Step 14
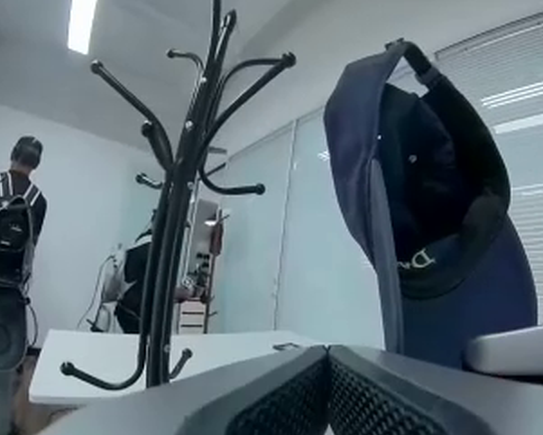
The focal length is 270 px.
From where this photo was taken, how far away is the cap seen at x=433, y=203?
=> 19.9 cm
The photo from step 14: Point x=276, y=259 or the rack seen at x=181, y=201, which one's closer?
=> the rack seen at x=181, y=201
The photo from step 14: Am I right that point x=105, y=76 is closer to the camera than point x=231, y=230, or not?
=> yep
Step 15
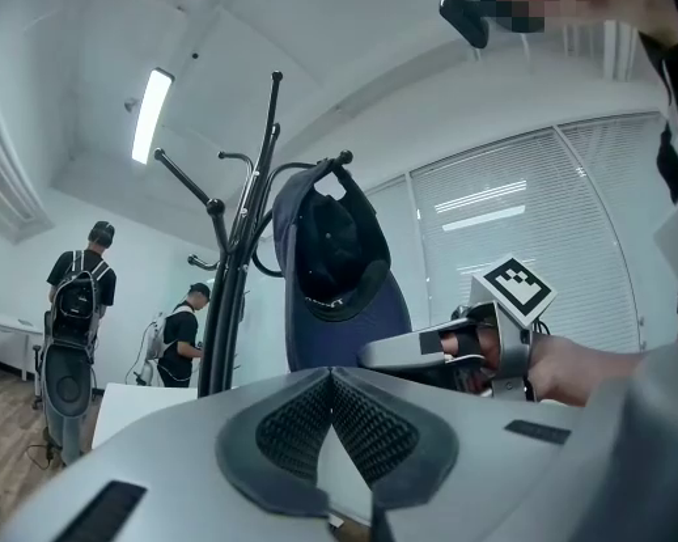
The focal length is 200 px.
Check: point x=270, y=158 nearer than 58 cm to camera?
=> yep
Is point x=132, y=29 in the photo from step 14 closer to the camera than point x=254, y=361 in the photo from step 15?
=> nope
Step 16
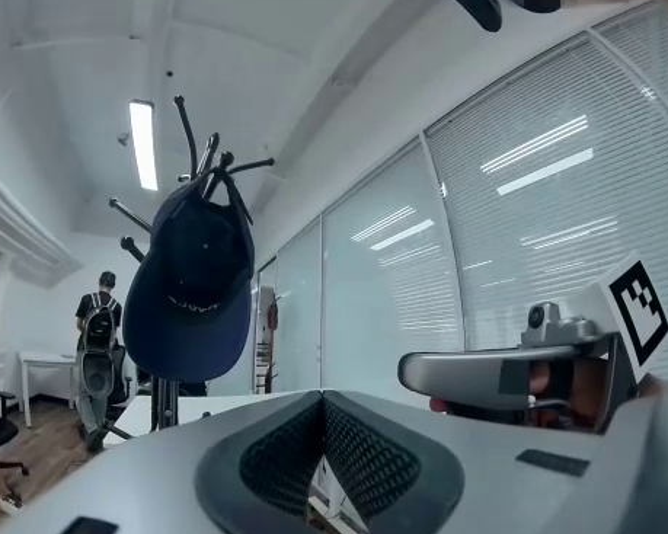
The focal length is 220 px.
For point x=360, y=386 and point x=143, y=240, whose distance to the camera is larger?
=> point x=143, y=240
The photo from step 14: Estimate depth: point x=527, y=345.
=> 10.7 cm
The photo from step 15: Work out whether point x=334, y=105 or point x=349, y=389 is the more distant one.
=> point x=334, y=105
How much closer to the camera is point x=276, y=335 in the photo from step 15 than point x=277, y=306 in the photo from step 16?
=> 79.2 cm
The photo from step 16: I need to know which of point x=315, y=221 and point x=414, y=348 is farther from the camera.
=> point x=315, y=221
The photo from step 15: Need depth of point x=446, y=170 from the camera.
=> 118.3 cm
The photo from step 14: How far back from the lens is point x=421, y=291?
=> 17.8 cm
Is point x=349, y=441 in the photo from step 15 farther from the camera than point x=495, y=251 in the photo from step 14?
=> nope
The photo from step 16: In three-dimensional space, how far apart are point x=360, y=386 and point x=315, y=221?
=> 152.3 cm
